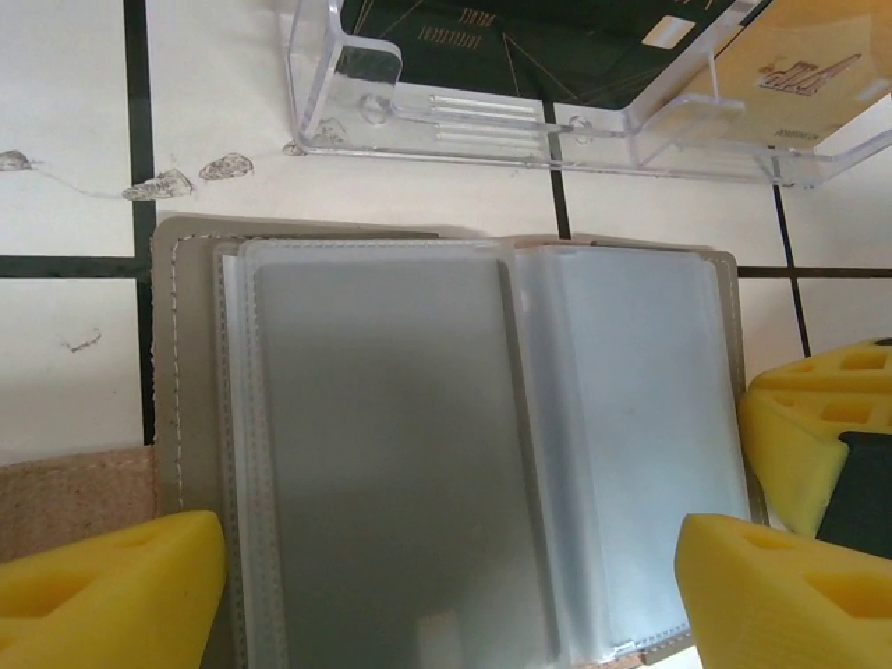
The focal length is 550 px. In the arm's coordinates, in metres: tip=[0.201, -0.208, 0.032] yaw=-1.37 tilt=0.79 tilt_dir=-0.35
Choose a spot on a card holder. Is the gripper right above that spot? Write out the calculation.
Card holder: at (418, 446)
Spot straight below the gripper: (413, 526)
Offset right in the picture ≈ 0.001 m
Offset up in the picture ≈ 0.015 m
Picture right, in the arm's axes = (cos(yaw), sin(yaw)) = (cos(-1.37), sin(-1.37)) = (0.199, -0.980)
Picture up, in the arm's axes = (-sin(yaw), cos(yaw)) = (0.980, 0.199)
Move = offset right * picture right + offset up * picture up = 0.001 * (0.199, -0.980) + 0.015 * (0.980, 0.199) = (0.015, 0.002) m
Target = tip + move = (0.201, -0.208) + (0.015, 0.002) = (0.216, -0.206) m
Length of the move = sqrt(0.015^2 + 0.002^2) = 0.015 m
Lined up (within 0.02 m)? 0.015 < 0.02, so yes
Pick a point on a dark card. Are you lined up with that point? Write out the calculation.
Dark card: at (558, 35)
Spot straight below the gripper: (413, 526)
Offset right in the picture ≈ 0.027 m
Offset up in the picture ≈ 0.107 m
Picture right, in the arm's axes = (cos(yaw), sin(yaw)) = (cos(-1.37), sin(-1.37)) = (0.199, -0.980)
Picture up, in the arm's axes = (-sin(yaw), cos(yaw)) = (0.980, 0.199)
Move = offset right * picture right + offset up * picture up = 0.027 * (0.199, -0.980) + 0.107 * (0.980, 0.199) = (0.110, -0.005) m
Target = tip + move = (0.201, -0.208) + (0.110, -0.005) = (0.311, -0.213) m
Length of the move = sqrt(0.110^2 + (-0.005)^2) = 0.110 m
Lined up (within 0.02 m)? 0.110 >= 0.02, so no
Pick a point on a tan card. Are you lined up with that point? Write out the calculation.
Tan card: at (795, 84)
Spot straight below the gripper: (413, 526)
Offset right in the picture ≈ 0.113 m
Offset up in the picture ≈ 0.121 m
Picture right, in the arm's axes = (cos(yaw), sin(yaw)) = (cos(-1.37), sin(-1.37)) = (0.199, -0.980)
Picture up, in the arm's axes = (-sin(yaw), cos(yaw)) = (0.980, 0.199)
Move = offset right * picture right + offset up * picture up = 0.113 * (0.199, -0.980) + 0.121 * (0.980, 0.199) = (0.141, -0.087) m
Target = tip + move = (0.201, -0.208) + (0.141, -0.087) = (0.342, -0.295) m
Length of the move = sqrt(0.141^2 + (-0.087)^2) = 0.166 m
Lined up (within 0.02 m)? 0.166 >= 0.02, so no
